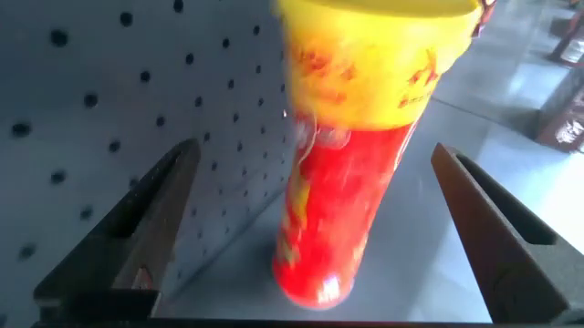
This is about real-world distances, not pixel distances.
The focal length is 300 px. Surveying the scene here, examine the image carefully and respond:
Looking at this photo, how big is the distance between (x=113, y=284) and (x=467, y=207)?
106 mm

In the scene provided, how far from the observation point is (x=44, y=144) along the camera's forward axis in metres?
0.108

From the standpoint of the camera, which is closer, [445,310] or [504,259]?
[504,259]

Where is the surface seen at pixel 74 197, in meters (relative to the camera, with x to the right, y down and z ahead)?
(-0.093, 0.012, 0.126)

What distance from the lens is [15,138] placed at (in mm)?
101

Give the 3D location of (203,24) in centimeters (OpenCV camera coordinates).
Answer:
(-4.2, -6.8, 14.1)

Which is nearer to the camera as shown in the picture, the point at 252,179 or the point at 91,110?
the point at 91,110

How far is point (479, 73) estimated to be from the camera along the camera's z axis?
1.481ft

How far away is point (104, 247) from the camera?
7.4cm

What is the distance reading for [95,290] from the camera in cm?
6.4

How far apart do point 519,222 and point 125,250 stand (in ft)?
0.355

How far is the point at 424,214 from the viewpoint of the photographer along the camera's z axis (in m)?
0.302

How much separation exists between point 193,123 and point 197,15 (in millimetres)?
54

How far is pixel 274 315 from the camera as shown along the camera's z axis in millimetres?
218

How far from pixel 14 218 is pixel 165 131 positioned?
68 millimetres

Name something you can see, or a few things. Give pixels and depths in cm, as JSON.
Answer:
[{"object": "pegboard", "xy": [109, 82], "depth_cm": 11.8}]

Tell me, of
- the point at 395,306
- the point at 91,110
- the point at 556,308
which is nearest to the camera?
the point at 556,308

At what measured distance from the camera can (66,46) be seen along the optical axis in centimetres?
10.2
